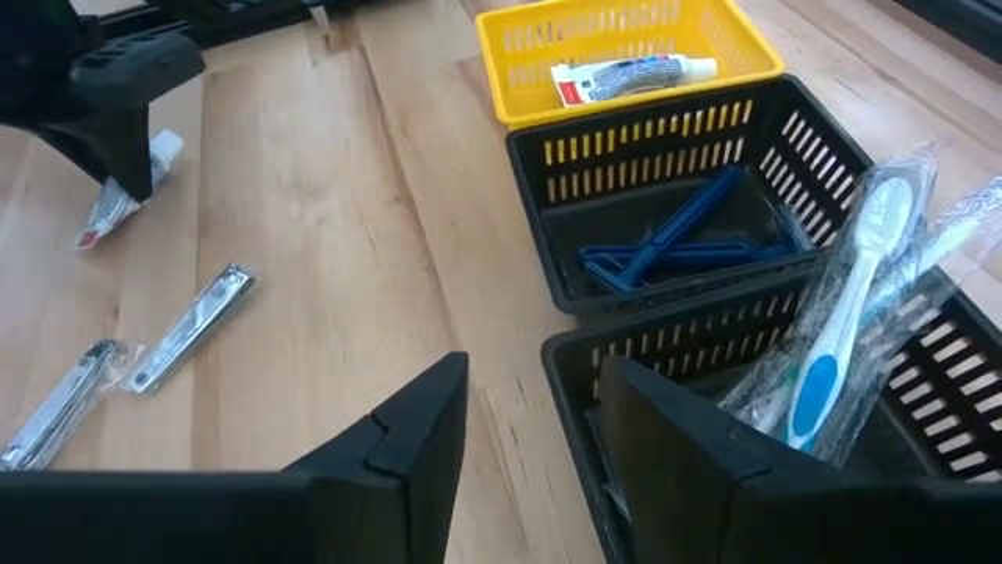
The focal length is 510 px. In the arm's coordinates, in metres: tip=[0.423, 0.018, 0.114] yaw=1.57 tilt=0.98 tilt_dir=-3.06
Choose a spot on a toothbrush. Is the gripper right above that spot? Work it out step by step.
Toothbrush: pixel (885, 213)
Where the gripper would land: (562, 503)
Error right in the image ≈ 0.124 m
Error up in the image ≈ 0.079 m
Image right, in the arm's axes = (cos(yaw), sin(yaw)) = (cos(1.57), sin(1.57)) = (0.001, 1.000)
Image up, in the arm's axes = (-sin(yaw), cos(yaw)) = (-1.000, 0.001)
Move = error right × image right + error up × image up = 0.124 × (0.001, 1.000) + 0.079 × (-1.000, 0.001) = (-0.079, 0.124) m
Target = tip + move = (0.423, 0.018) + (-0.079, 0.124) = (0.344, 0.142) m
Length of the move = √((-0.079)² + 0.124²) = 0.147 m
Lined up (within 0.02 m)? 0.147 ≥ 0.02, so no
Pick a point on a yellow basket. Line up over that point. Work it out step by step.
Yellow basket: pixel (537, 36)
Where the gripper would land: (562, 503)
Error right in the image ≈ 0.006 m, ignoring height (the point only appears left of the landing spot because of the viewpoint)
Error up in the image ≈ 0.281 m
Image right, in the arm's axes = (cos(yaw), sin(yaw)) = (cos(1.57), sin(1.57)) = (0.001, 1.000)
Image up, in the arm's axes = (-sin(yaw), cos(yaw)) = (-1.000, 0.001)
Move = error right × image right + error up × image up = 0.006 × (0.001, 1.000) + 0.281 × (-1.000, 0.001) = (-0.281, 0.006) m
Target = tip + move = (0.423, 0.018) + (-0.281, 0.006) = (0.142, 0.024) m
Length of the move = √((-0.281)² + 0.006²) = 0.281 m
Lined up to begin with (within 0.02 m)? 0.281 ≥ 0.02, so no
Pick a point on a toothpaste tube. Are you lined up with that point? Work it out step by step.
Toothpaste tube: pixel (600, 80)
Where the gripper would land: (562, 503)
Error right in the image ≈ 0.041 m
Error up in the image ≈ 0.232 m
Image right, in the arm's axes = (cos(yaw), sin(yaw)) = (cos(1.57), sin(1.57)) = (0.001, 1.000)
Image up, in the arm's axes = (-sin(yaw), cos(yaw)) = (-1.000, 0.001)
Move = error right × image right + error up × image up = 0.041 × (0.001, 1.000) + 0.232 × (-1.000, 0.001) = (-0.232, 0.041) m
Target = tip + move = (0.423, 0.018) + (-0.232, 0.041) = (0.191, 0.059) m
Length of the move = √((-0.232)² + 0.041²) = 0.236 m
Lined up (within 0.02 m)? 0.236 ≥ 0.02, so no
